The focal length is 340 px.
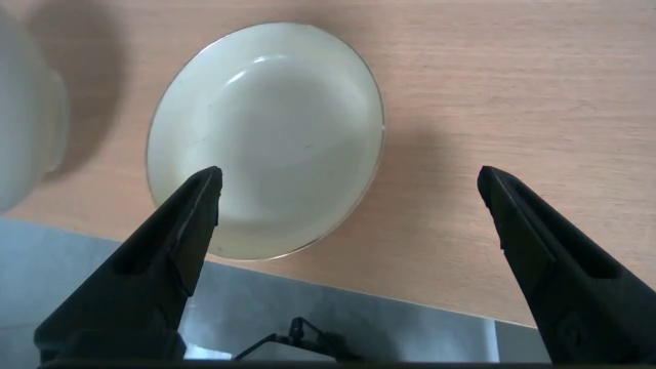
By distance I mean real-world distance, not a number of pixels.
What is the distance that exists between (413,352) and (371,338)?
110mm

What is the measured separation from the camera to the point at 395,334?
872mm

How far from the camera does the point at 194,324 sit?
100.3 cm

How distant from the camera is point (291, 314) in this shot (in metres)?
0.918

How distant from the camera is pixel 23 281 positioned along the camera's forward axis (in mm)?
567

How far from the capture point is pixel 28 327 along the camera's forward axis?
1.912ft

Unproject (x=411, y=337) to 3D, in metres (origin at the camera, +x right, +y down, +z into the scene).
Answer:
(0.218, 0.399, 0.861)

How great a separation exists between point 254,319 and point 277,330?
75 millimetres

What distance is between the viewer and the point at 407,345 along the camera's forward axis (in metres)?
0.858

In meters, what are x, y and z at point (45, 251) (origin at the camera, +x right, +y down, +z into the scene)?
(-0.504, 0.122, 0.591)

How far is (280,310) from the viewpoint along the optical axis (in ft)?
3.045

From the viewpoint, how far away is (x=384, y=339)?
0.876 m

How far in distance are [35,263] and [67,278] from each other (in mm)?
69

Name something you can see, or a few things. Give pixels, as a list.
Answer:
- small bowl (268, 138)
